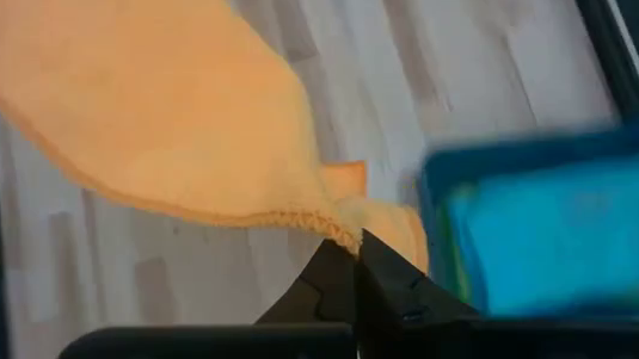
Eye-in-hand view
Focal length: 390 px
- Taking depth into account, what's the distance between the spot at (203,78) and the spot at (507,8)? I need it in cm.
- 47 cm
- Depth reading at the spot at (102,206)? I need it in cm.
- 43 cm
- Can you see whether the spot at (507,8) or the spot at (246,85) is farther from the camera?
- the spot at (507,8)
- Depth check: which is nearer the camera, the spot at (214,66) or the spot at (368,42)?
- the spot at (214,66)
